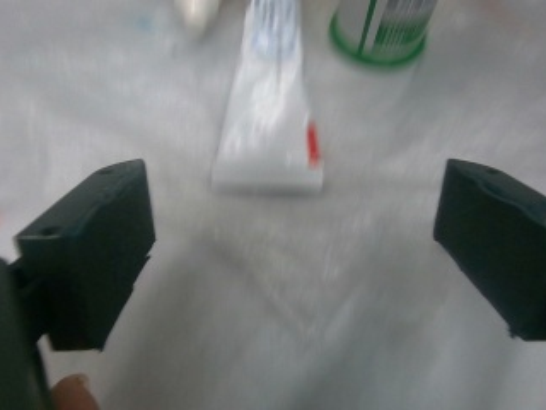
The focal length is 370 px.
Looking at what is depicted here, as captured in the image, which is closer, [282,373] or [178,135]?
[282,373]

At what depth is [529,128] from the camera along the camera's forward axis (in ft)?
0.416

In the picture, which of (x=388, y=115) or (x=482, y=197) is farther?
(x=388, y=115)

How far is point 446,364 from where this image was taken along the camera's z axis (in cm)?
9.4

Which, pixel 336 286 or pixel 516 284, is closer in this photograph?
pixel 516 284

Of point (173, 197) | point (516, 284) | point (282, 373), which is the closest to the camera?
point (516, 284)

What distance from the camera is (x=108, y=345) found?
94mm

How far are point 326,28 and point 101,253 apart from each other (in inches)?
4.85

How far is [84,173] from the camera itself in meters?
0.115

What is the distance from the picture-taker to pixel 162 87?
131mm

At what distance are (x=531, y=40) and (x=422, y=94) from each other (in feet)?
0.188

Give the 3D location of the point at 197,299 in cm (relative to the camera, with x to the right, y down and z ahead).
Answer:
(-2.0, 2.5, 9.9)

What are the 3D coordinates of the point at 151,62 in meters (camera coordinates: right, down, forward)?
(-0.045, -0.052, 0.135)

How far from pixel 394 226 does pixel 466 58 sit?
0.079 m

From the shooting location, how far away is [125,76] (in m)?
0.132

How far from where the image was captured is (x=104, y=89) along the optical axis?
12.9 cm

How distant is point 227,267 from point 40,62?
104 millimetres

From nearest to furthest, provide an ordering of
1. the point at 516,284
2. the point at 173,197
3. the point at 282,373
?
the point at 516,284, the point at 282,373, the point at 173,197

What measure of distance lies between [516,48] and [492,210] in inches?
4.19

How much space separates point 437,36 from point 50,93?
0.482 feet

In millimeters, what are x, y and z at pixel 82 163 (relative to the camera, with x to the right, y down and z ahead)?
(-60, -13, 117)

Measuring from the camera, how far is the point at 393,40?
0.137 metres

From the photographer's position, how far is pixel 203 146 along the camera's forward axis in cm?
12.1
